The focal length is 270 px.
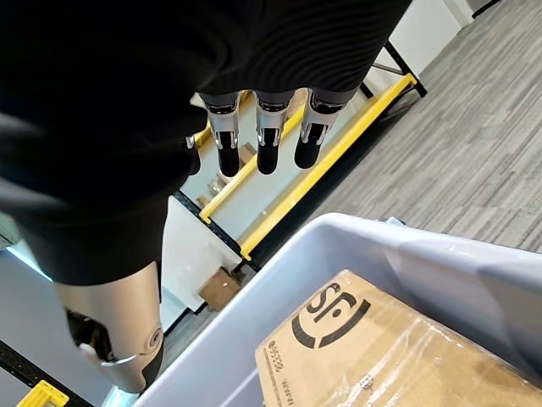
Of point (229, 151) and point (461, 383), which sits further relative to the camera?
point (229, 151)

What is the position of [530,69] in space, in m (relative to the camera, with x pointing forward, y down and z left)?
(0.881, -0.500, -0.927)

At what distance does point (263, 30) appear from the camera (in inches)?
2.42

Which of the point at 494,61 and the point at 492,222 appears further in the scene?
the point at 494,61

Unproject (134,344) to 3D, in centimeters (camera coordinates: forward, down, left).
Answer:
(7.1, 3.4, 3.3)

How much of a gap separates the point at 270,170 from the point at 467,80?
4.754 feet

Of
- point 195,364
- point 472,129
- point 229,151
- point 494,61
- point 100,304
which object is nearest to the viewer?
point 100,304

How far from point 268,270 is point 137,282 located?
20.5 centimetres

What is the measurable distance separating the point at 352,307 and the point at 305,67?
0.154 metres

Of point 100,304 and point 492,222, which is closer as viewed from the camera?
point 100,304

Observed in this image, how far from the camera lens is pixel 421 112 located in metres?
1.292

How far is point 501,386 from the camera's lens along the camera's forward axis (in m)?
0.091

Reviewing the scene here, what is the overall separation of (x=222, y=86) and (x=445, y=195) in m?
0.884

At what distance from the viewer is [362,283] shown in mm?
191

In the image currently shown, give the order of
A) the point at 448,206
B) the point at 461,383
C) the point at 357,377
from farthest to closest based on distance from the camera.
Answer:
1. the point at 448,206
2. the point at 357,377
3. the point at 461,383

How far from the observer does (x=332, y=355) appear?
16.1 centimetres

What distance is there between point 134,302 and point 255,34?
0.069m

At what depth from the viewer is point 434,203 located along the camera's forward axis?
0.779 metres

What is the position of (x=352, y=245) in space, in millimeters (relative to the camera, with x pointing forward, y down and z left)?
(206, 22, -74)

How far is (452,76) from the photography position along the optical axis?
1321 millimetres

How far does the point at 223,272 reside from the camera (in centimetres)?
137.8

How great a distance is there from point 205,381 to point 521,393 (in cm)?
25.3

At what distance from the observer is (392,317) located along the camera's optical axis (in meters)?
0.150
